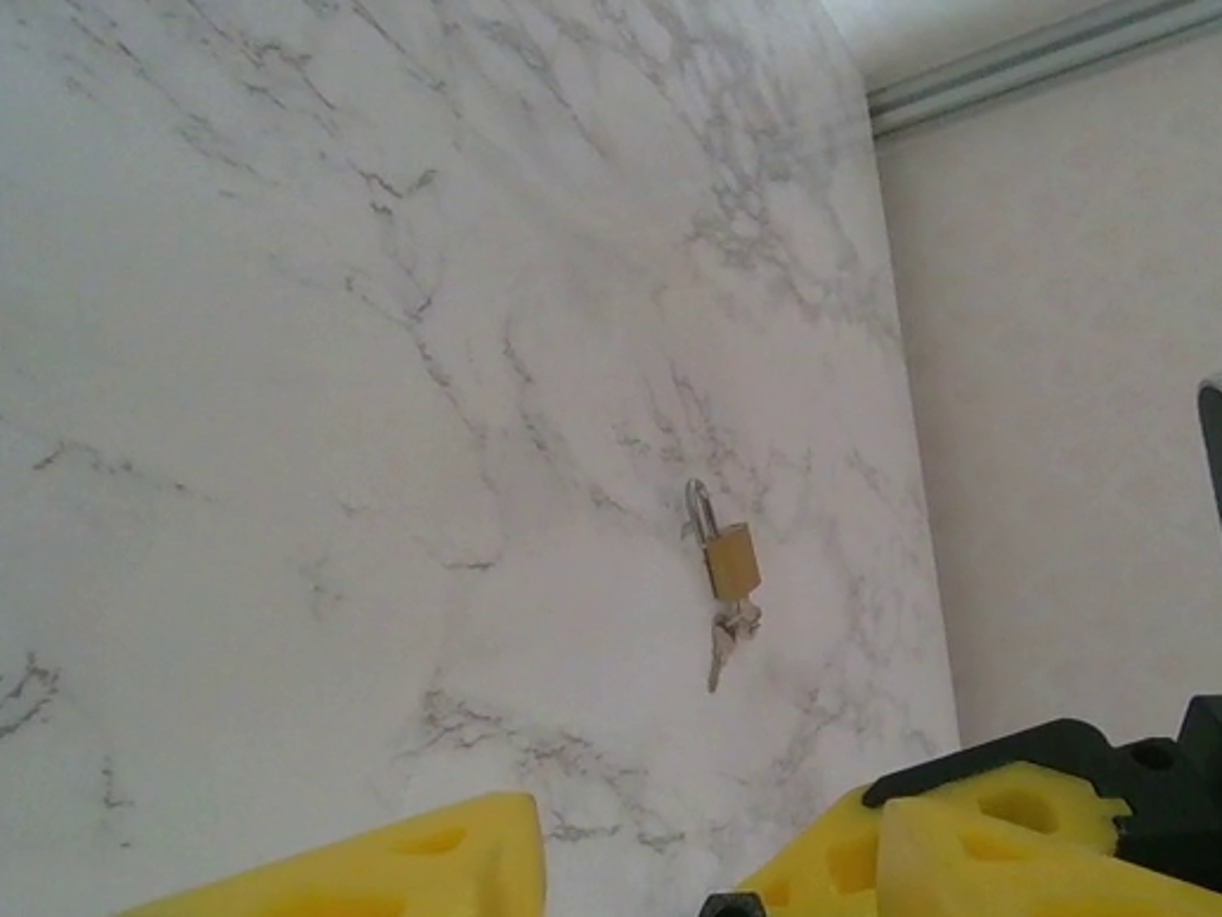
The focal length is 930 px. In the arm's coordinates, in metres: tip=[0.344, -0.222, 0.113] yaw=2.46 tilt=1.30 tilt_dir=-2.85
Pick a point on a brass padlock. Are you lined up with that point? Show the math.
Brass padlock: pixel (724, 547)
Spot straight below the gripper: (97, 867)
Offset right in the image ≈ 0.196 m
Offset up in the image ≈ 0.130 m
Image right, in the arm's axes = (cos(yaw), sin(yaw)) = (cos(2.46), sin(2.46)) = (-0.777, 0.630)
Image up, in the arm's axes = (-sin(yaw), cos(yaw)) = (-0.630, -0.777)
Move = offset right × image right + offset up × image up = 0.196 × (-0.777, 0.630) + 0.130 × (-0.630, -0.777) = (-0.234, 0.022) m
Goal = tip + move = (0.344, -0.222) + (-0.234, 0.022) = (0.110, -0.200) m
Distance to move = √((-0.234)² + 0.022²) = 0.235 m
Lined up (within 0.02 m)? 0.235 ≥ 0.02, so no
